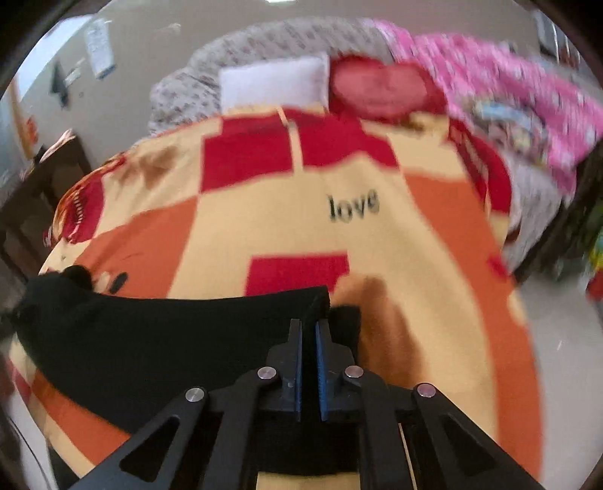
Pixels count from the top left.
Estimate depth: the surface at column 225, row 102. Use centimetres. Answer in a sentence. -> The surface at column 225, row 102 lies at roughly 64.0 centimetres from the camera.
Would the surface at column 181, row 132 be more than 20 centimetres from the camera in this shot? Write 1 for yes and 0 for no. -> 1
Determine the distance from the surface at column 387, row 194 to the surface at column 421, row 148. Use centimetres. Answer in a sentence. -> The surface at column 421, row 148 lies at a distance from the surface at column 387, row 194 of about 12.3 centimetres.
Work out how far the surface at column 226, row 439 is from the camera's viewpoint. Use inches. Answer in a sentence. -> The surface at column 226, row 439 lies at roughly 1.8 inches from the camera.
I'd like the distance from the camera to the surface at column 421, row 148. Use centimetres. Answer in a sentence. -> The estimated depth of the surface at column 421, row 148 from the camera is 24.2 centimetres.
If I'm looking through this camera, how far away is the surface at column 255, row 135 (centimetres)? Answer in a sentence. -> Measured from the camera, the surface at column 255, row 135 is 27.7 centimetres away.
